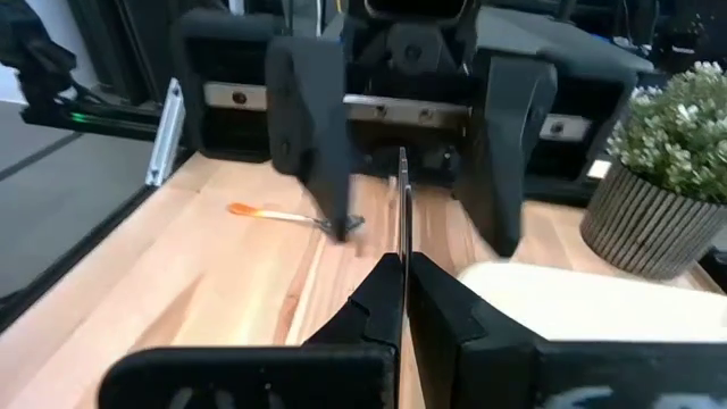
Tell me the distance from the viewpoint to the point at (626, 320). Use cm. Roughly 38.1 cm from the viewpoint.
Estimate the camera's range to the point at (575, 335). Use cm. The camera is 35.9 cm from the point at (575, 335).
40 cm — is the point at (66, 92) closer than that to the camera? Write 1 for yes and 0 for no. 0
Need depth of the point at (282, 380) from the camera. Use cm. Somewhere near 3.5 cm.
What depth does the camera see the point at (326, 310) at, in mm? It's about 352 mm away.
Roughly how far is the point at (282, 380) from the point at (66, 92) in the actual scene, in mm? Estimated: 720 mm.
